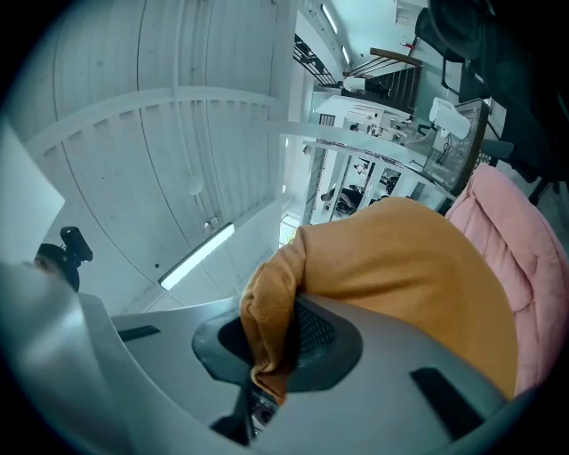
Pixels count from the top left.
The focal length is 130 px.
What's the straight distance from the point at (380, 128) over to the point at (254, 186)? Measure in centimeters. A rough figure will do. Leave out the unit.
366
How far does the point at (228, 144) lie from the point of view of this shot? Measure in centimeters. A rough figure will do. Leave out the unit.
157
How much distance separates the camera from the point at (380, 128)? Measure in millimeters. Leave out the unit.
2662
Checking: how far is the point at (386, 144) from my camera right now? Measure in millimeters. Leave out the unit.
1346
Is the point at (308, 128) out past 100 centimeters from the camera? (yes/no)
Yes.
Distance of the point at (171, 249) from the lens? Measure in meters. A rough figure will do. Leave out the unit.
1.39
